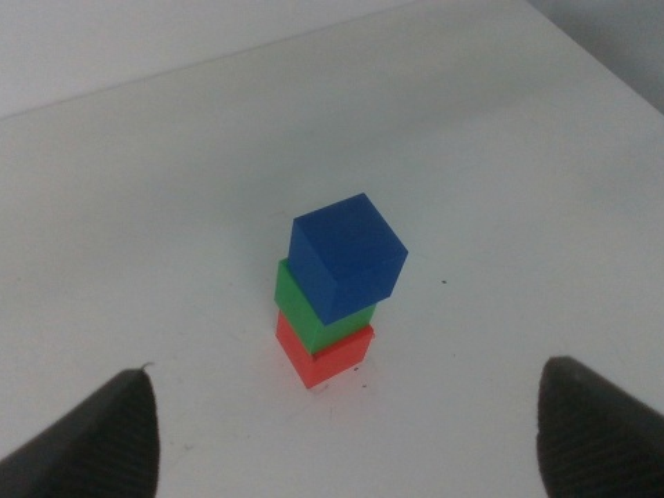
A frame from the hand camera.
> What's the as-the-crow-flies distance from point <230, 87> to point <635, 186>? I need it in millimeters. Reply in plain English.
414 mm or so.
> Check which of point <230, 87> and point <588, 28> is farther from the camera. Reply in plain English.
Point <588, 28> is deeper.
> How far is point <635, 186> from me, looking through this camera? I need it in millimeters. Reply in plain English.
It's about 614 mm away.
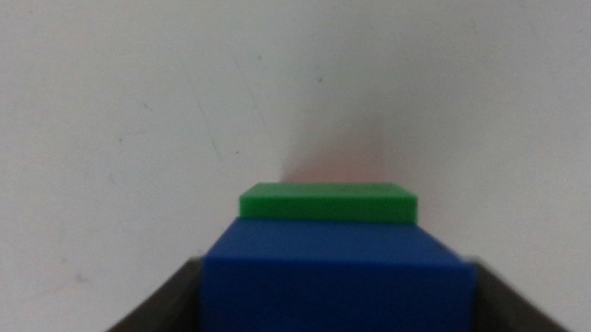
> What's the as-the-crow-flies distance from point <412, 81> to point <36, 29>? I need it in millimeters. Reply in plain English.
169 mm or so.
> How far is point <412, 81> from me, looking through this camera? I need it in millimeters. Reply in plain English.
It's about 239 mm away.
